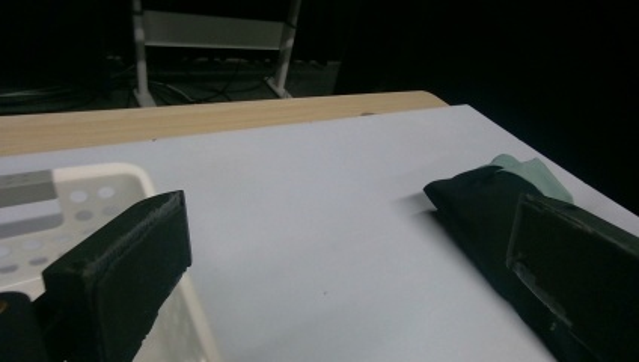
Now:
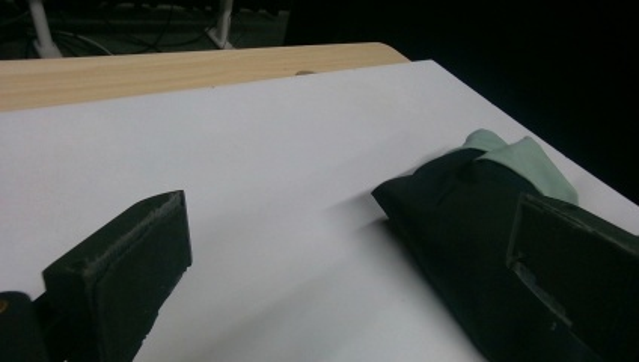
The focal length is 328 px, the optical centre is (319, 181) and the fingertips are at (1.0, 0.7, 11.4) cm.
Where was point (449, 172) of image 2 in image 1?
[477, 179]
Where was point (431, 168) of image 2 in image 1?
[465, 175]
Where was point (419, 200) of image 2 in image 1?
[456, 192]
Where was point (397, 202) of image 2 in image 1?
[441, 194]
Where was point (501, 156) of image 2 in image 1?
[514, 169]
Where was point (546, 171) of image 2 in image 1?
[548, 180]
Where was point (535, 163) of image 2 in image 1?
[540, 175]
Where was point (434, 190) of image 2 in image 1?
[467, 187]
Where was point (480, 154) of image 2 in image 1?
[499, 169]
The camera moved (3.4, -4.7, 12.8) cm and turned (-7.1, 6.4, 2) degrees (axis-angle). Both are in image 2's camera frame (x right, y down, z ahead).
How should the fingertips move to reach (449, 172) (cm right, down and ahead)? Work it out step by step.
Same point in image 1: (477, 179)
Lens distortion: small
Corrected for the turn = (477, 179) rotated by (7.1, -6.4, -2) degrees = (434, 134)
Parallax in y = 134 − 172 = -38 px
Pixels from centre = 134 − 181 = -47 px
Depth = (focal length × move down − pixels from centre × move ahead) / parallax = (328 × (-4.7) − (-47) × 12.8) / (-38) = (-1541.6 − (-601.6)) / (-38) = -940 / (-38) = 24.7 cm
Right of the camera = (x − centre x) × depth / focal length = (449 − 319) × 24.7 / 328 = 9.8 cm
Down from the camera = (y − centre y) × depth / focal length = (172 − 181) × 24.7 / 328 = -0.7 cm
From the fingertips = (right, down, depth) − fingertips = (9.8, -0.7, 24.7) − (1.0, 0.7, 11.4) = (8.8, -1.4, 13.3) cm
Would closing now pinch that exact spot? no
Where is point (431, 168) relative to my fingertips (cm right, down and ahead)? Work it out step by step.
Same point in image 1: (465, 175)
Lens distortion: small
Corrected for the turn = (465, 175) rotated by (7.1, -6.4, -2) degrees = (423, 131)
Parallax in y = 131 − 168 = -37 px
Pixels from centre = 131 − 181 = -50 px
Depth = (focal length × move down − pixels from centre × move ahead) / parallax = (328 × (-4.7) − (-50) × 12.8) / (-37) = (-1541.6 − (-640)) / (-37) = -901.6 / (-37) = 24.4 cm
Right of the camera = (x − centre x) × depth / focal length = (431 − 319) × 24.4 / 328 = 8.3 cm
Down from the camera = (y − centre y) × depth / focal length = (168 − 181) × 24.4 / 328 = -1.0 cm
From the fingertips = (right, down, depth) − fingertips = (8.3, -1.0, 24.4) − (1.0, 0.7, 11.4) = (7.3, -1.7, 13.0) cm
Would closing now pinch that exact spot? no
